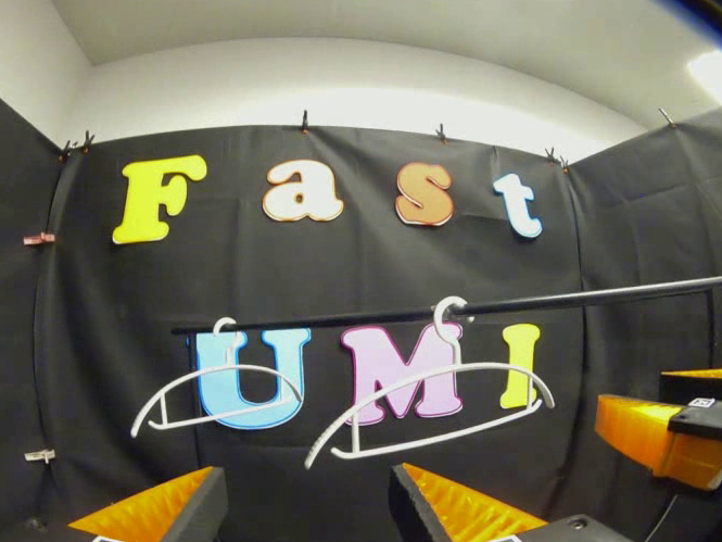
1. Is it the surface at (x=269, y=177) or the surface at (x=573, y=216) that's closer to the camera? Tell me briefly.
The surface at (x=269, y=177), it seems.
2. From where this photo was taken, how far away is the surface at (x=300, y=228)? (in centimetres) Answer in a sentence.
The surface at (x=300, y=228) sits about 95.8 cm away.
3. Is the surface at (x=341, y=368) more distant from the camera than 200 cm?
no
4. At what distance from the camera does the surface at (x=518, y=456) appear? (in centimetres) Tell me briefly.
Maybe 90.7 cm.
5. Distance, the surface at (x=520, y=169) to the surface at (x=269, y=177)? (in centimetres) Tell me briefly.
Estimated: 91.6 cm.
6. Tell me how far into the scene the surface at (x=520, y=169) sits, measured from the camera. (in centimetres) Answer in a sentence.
The camera is 118.7 cm from the surface at (x=520, y=169).
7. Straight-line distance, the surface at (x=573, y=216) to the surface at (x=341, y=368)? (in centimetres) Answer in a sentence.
It comes to 109.2 cm.
